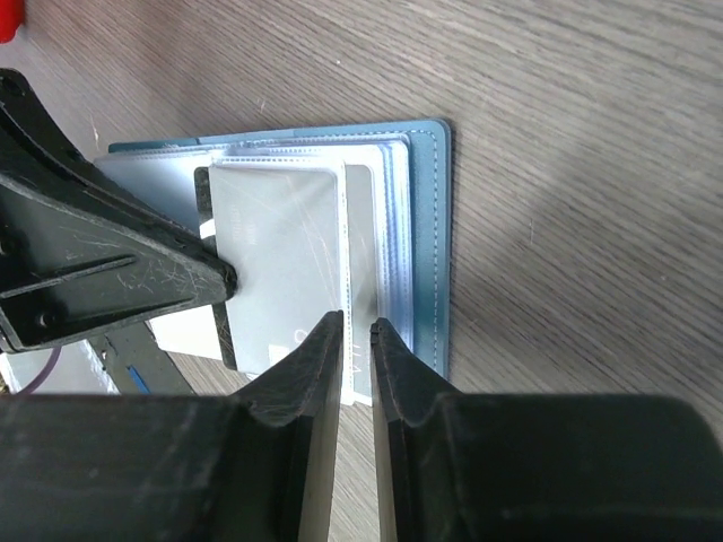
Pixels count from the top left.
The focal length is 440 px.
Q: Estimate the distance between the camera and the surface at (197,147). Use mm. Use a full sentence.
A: The camera is separated from the surface at (197,147) by 177 millimeters.
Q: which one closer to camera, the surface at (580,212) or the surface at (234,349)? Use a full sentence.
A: Depth-wise, of the surface at (580,212) and the surface at (234,349), the nearer is the surface at (580,212).
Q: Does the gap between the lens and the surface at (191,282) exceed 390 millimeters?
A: No
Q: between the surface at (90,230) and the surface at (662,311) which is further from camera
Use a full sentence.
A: Of the pair the surface at (90,230) and the surface at (662,311), the one farther out is the surface at (90,230).
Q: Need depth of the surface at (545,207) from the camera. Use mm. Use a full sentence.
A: Measured from the camera, the surface at (545,207) is 117 millimeters away.
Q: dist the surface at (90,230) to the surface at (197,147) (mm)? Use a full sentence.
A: A straight line from the surface at (90,230) to the surface at (197,147) would be 51 millimeters long.
